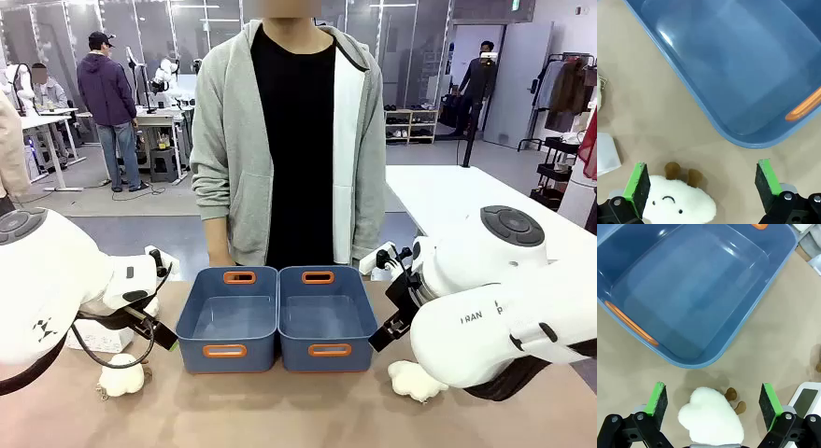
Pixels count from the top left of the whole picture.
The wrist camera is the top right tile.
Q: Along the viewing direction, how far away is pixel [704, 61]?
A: approximately 25.6 cm
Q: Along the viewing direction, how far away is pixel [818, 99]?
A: approximately 16.7 cm
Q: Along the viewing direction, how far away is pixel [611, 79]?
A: approximately 27.0 cm
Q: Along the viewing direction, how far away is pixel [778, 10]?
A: approximately 26.0 cm
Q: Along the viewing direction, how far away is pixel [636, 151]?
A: approximately 25.1 cm
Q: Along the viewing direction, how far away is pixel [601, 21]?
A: approximately 28.9 cm
